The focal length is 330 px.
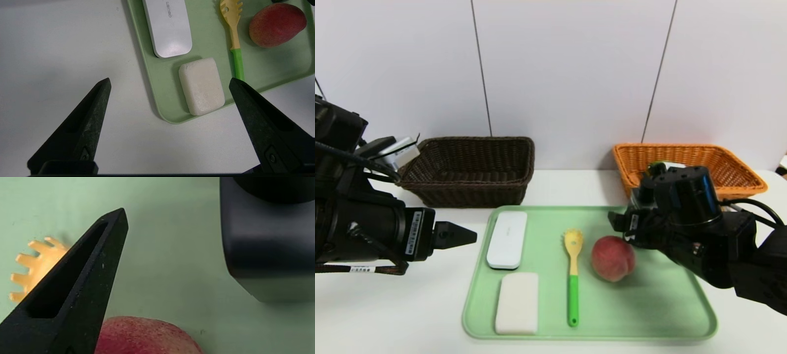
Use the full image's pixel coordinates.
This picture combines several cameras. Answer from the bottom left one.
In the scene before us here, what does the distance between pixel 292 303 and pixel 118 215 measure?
0.10 meters

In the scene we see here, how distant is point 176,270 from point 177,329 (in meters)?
0.05

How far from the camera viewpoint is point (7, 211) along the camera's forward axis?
24.8cm

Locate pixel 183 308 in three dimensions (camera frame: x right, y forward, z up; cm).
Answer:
(1.5, 18.9, -2.4)

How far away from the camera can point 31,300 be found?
0.300ft

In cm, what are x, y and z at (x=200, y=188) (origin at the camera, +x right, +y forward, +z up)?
(2.7, 20.4, 4.9)

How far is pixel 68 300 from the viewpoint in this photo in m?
0.09

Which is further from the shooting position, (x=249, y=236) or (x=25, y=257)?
(x=25, y=257)

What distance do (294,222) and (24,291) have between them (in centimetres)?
18.1

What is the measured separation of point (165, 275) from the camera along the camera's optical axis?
19.7 centimetres

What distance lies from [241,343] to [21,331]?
0.12m

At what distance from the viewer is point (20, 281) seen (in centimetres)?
21.1

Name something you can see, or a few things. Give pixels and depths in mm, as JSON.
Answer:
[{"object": "black pump bottle", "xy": [294, 215], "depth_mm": 70}]

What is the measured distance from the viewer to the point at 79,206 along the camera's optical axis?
23.0 centimetres

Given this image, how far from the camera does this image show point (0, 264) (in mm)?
237

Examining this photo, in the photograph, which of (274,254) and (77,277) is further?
(77,277)

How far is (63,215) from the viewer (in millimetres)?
232
